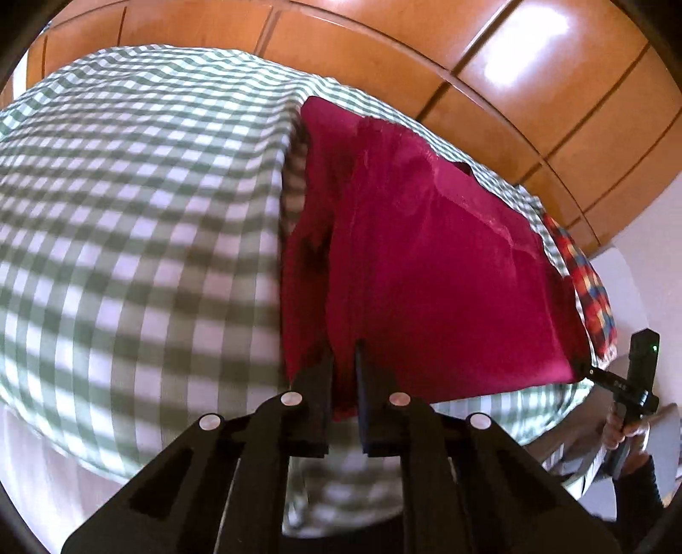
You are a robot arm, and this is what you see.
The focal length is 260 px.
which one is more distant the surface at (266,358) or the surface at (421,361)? It's the surface at (421,361).
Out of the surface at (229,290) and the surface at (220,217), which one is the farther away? That's the surface at (220,217).
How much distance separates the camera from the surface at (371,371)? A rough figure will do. The depth is 95 mm.
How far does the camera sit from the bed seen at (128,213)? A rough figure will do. I'd estimate 123 mm.
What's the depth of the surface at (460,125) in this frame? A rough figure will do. Estimated at 500 mm.
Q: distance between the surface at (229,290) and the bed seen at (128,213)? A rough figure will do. About 92 mm, straight-line.
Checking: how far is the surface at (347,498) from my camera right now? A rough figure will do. Roughly 108 mm.
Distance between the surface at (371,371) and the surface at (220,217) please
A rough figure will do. ~132 mm
